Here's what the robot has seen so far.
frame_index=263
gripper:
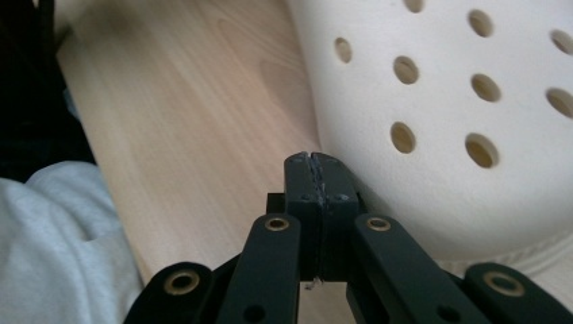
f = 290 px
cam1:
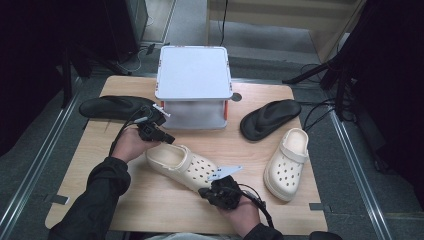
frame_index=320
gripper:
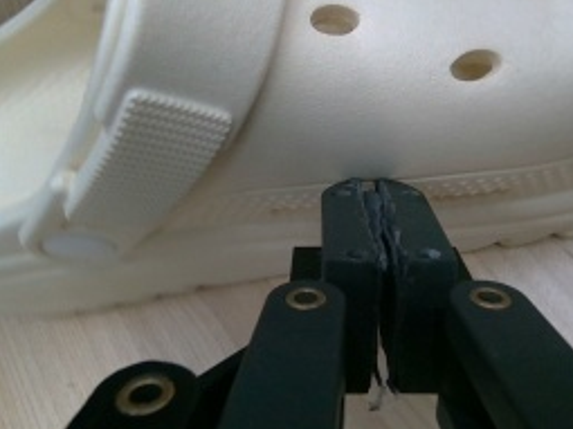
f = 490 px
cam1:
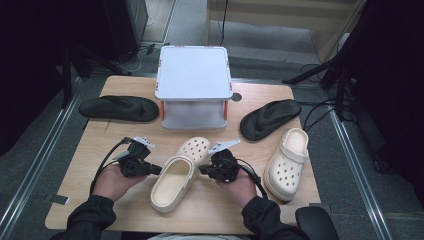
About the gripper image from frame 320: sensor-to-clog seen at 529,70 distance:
4 inches.
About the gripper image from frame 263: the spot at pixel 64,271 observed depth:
6 inches.
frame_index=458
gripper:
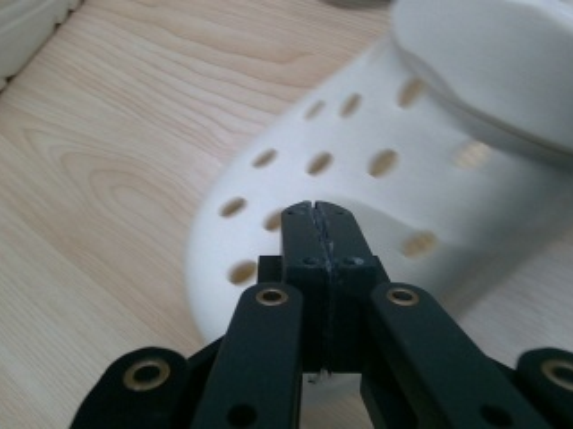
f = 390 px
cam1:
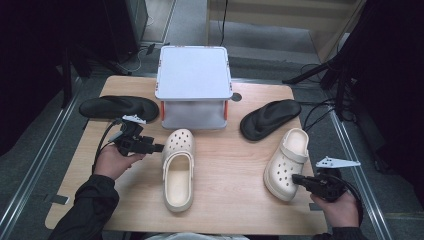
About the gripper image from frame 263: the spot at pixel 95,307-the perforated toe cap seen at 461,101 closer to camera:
The perforated toe cap seen at 461,101.
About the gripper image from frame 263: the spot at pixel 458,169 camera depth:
3 inches.
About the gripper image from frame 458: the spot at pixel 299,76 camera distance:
9 inches.
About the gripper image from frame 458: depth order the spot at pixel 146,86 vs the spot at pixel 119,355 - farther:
The spot at pixel 146,86.
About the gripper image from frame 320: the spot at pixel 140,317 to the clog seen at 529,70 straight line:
5 inches.
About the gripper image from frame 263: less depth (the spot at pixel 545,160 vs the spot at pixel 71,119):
The spot at pixel 545,160.
